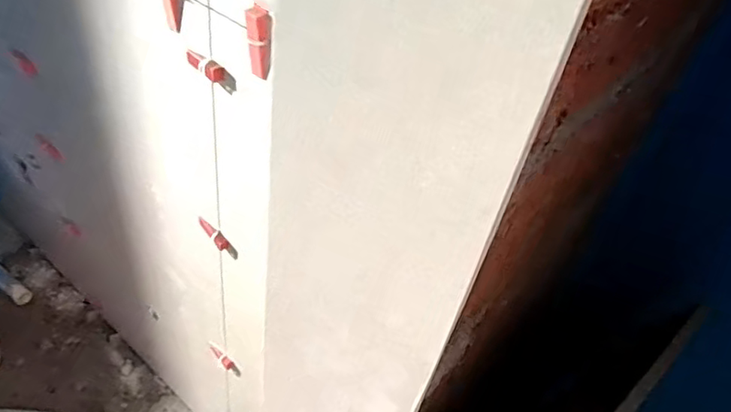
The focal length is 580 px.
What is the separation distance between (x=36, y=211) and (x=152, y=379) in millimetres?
620

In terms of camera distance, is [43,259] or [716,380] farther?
[43,259]

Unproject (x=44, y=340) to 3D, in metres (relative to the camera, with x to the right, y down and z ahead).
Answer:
(-0.926, 0.387, 1.601)

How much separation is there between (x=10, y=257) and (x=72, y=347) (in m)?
0.352

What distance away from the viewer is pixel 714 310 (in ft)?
1.552

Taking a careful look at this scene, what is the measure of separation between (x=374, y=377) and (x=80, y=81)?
5.298 feet

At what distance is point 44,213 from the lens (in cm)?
169.8

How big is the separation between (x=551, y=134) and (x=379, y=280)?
0.079m

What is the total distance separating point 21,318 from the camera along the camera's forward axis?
64.27 inches

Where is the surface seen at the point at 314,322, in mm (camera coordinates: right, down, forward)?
(-21, 46, 227)

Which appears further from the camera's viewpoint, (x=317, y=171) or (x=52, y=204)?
(x=52, y=204)

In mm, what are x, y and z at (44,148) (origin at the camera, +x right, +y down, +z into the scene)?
(-914, -162, 1593)

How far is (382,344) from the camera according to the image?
20.5 centimetres

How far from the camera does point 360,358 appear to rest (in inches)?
8.59

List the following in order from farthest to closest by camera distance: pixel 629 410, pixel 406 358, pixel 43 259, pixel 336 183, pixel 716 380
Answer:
pixel 43 259, pixel 716 380, pixel 629 410, pixel 406 358, pixel 336 183

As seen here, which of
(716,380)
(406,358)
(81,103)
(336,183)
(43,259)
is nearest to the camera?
(336,183)

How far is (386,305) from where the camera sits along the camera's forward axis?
7.53 inches

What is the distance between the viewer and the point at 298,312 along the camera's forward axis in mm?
232

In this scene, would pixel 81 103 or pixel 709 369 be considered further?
pixel 81 103

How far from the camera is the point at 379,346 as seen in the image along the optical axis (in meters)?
0.206

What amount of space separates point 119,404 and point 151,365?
0.193m

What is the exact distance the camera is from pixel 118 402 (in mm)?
1523

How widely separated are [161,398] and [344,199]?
1585 mm
